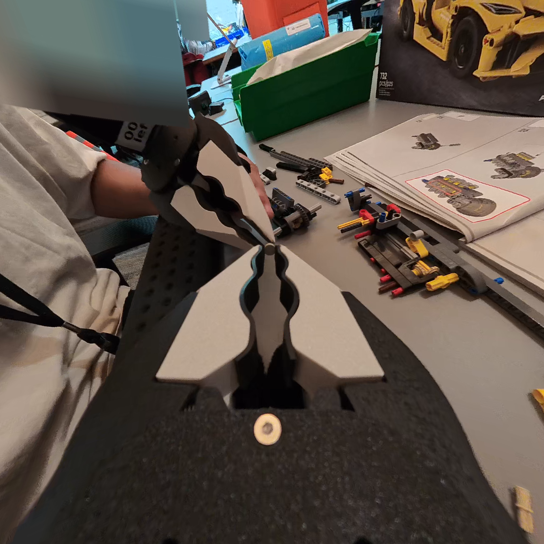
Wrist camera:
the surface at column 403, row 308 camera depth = 0.18 metres
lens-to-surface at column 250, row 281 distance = 0.10 metres
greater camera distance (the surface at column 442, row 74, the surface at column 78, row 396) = the surface at column 442, row 74
